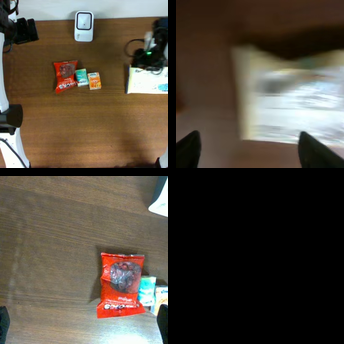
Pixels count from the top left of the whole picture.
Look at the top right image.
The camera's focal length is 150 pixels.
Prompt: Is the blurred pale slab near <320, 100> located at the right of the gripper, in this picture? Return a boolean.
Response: true

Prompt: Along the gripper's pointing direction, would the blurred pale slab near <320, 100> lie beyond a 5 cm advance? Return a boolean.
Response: true

